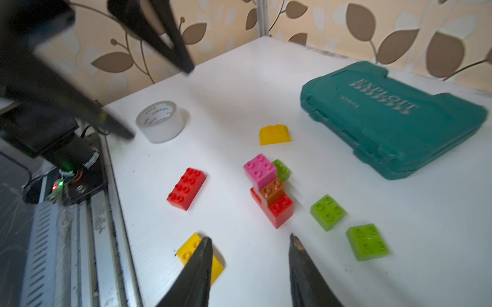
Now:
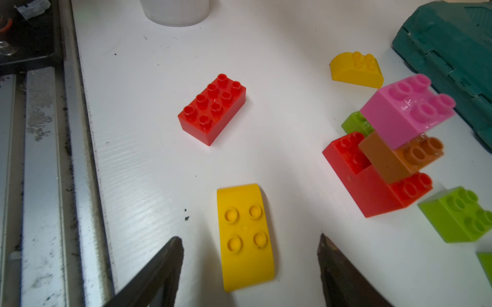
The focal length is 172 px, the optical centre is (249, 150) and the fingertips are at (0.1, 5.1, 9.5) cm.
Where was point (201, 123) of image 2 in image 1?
[178, 200]
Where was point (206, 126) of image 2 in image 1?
[181, 201]
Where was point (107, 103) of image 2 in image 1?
[131, 202]
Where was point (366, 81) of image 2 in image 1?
[279, 141]
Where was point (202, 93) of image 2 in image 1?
[178, 183]
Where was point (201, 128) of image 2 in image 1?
[178, 203]
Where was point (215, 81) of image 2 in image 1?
[185, 173]
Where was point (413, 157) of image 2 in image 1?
[263, 193]
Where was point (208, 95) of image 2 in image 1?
[182, 183]
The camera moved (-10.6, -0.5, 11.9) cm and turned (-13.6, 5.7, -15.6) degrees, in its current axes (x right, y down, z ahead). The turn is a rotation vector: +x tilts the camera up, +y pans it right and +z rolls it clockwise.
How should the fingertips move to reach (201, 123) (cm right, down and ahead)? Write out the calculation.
Same point in image 1: (178, 200)
Lens distortion: small
Without the rotation = (178, 200) rotated by (13.6, -5.7, 15.6) degrees = (154, 136)
Disparity in x = 154 - 201 = -47 px
Pixels from centre = 154 - 249 = -95 px
Depth = (focal length * move right - pixels from centre * move ahead) / disparity = (172 * (-10.6) - (-95) * 11.9) / (-47) = (-1823.2 - (-1130.5)) / (-47) = -692.7 / (-47) = 14.7 cm
Right of the camera = (x - centre x) * depth / focal length = (201 - 249) * 14.7 / 172 = -4.1 cm
Down from the camera = (y - centre y) * depth / focal length = (123 - 150) * 14.7 / 172 = -2.3 cm
Offset = (right, down, depth) - fingertips = (-4.1, -2.3, 14.7) - (0.1, 5.1, 9.5) = (-4.2, -7.4, 5.2) cm
Is that point where the fingertips would close? no
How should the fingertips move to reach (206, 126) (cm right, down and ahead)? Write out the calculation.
Same point in image 1: (181, 201)
Lens distortion: small
Without the rotation = (181, 201) rotated by (13.6, -5.7, 15.6) degrees = (157, 138)
Disparity in x = 157 - 206 = -49 px
Pixels from centre = 157 - 249 = -92 px
Depth = (focal length * move right - pixels from centre * move ahead) / disparity = (172 * (-10.6) - (-92) * 11.9) / (-49) = (-1823.2 - (-1094.8)) / (-49) = -728.4 / (-49) = 14.9 cm
Right of the camera ≈ -3.8 cm
Down from the camera ≈ -1.9 cm
Offset = (right, down, depth) - fingertips = (-3.8, -1.9, 14.9) - (0.1, 5.1, 9.5) = (-3.9, -7.0, 5.4) cm
Is that point where the fingertips would close? no
